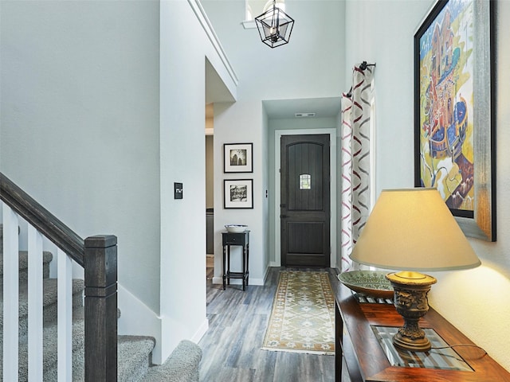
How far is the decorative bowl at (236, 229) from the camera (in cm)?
438.3
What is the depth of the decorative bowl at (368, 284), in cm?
168.2
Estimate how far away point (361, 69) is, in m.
2.684
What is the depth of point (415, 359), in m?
1.014
